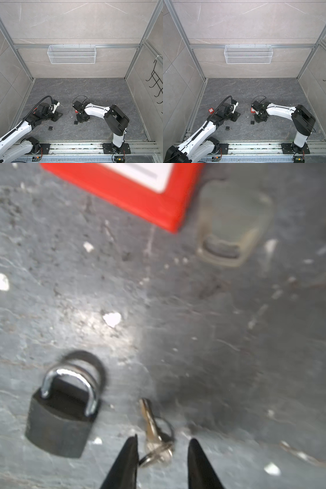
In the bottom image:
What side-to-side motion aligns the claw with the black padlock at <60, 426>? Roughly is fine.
Left: 5 cm.
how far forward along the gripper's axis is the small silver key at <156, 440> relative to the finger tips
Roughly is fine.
1 cm.
